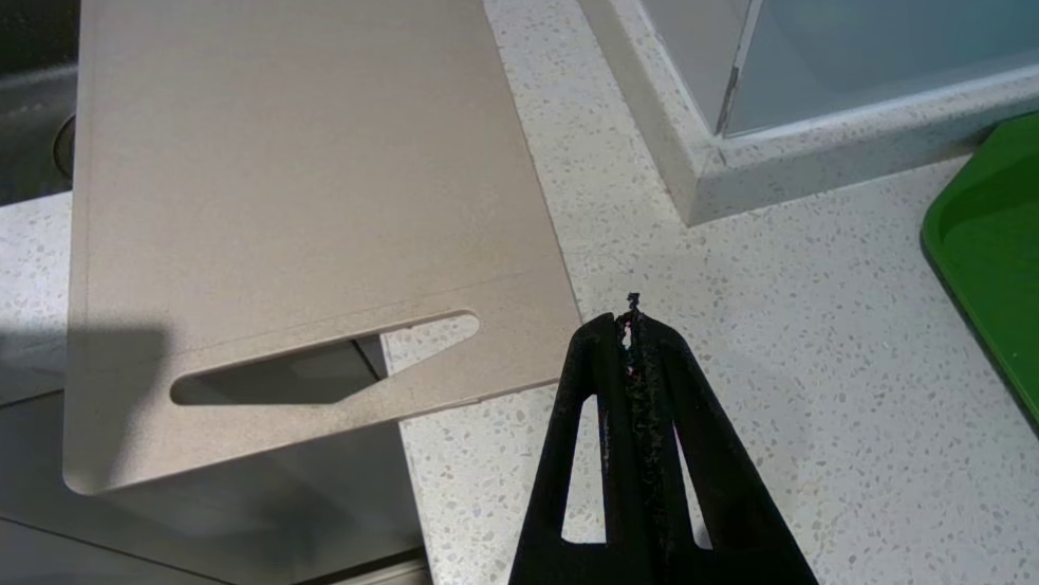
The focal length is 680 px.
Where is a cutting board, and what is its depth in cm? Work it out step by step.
Location: (311, 213)
Edge pixels: (72, 236), (554, 236)
Size in pixels = 554 - 72 = 482 px
Real size ≈ 24.9 cm
Depth = focal length × real size / size in pixels = 680 × 24.9 / 482 = 35.1 cm
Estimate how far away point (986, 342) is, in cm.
32.1
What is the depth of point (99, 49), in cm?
40.8
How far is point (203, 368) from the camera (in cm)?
32.0
